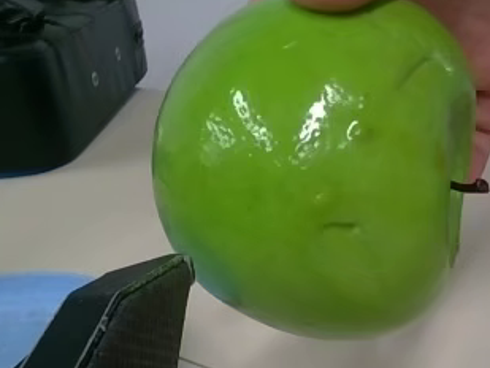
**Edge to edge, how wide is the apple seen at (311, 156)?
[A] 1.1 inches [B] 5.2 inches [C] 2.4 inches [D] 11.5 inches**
C

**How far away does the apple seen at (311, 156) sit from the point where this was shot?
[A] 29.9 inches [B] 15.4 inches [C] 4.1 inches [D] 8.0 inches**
C

